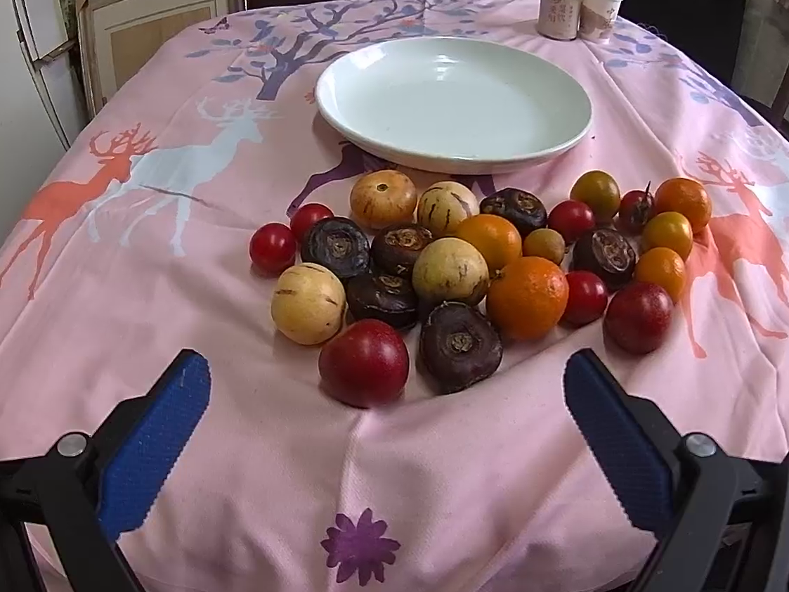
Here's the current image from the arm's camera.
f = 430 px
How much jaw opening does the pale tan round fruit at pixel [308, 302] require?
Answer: I'd put it at 4 centimeters.
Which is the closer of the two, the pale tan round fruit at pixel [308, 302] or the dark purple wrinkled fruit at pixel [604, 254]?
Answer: The closer one is the pale tan round fruit.
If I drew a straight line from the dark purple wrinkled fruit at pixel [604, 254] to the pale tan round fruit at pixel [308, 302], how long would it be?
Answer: Close to 17 centimeters.
